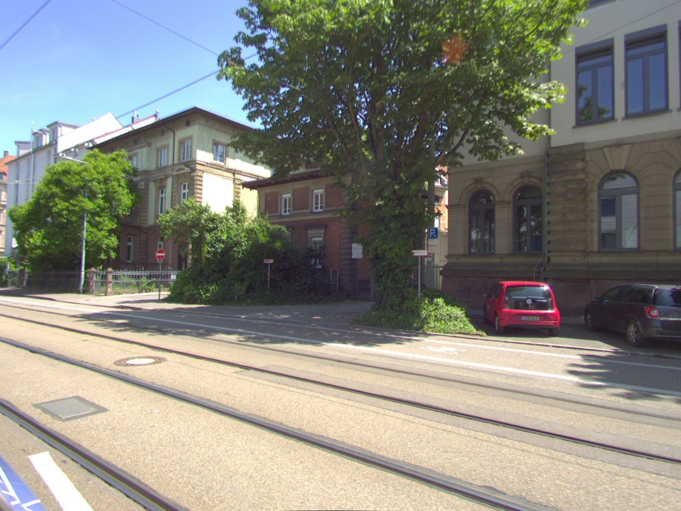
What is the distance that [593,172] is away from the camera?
53.0ft

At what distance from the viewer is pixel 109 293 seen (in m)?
26.2

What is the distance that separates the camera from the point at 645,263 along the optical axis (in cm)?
1503

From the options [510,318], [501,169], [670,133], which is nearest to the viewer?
[510,318]

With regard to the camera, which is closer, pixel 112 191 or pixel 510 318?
pixel 510 318

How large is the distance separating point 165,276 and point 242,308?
56.6 ft

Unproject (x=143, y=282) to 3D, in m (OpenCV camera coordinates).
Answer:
(-13.14, 1.72, 28.08)

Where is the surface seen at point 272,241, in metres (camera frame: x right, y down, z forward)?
(-3.30, -0.68, 20.59)

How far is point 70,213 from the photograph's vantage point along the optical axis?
27704 mm

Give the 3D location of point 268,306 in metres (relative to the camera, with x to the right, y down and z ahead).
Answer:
(-3.25, 2.26, 19.27)

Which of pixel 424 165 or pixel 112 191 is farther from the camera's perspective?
pixel 112 191

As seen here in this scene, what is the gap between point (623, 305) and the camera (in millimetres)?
10923

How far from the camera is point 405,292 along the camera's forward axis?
13999 millimetres

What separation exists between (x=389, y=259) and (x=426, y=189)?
8.07 feet

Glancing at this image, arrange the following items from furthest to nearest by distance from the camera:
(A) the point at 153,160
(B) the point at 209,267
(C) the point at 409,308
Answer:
(A) the point at 153,160 → (B) the point at 209,267 → (C) the point at 409,308

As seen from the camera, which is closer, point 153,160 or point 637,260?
point 637,260

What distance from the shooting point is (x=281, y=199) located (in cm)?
2710

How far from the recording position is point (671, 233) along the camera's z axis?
14.7 metres

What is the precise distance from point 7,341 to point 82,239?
93.7 ft

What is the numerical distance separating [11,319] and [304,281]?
1200 cm

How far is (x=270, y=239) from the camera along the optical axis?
67.0 ft

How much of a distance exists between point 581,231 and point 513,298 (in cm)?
659

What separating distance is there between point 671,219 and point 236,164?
28350 mm
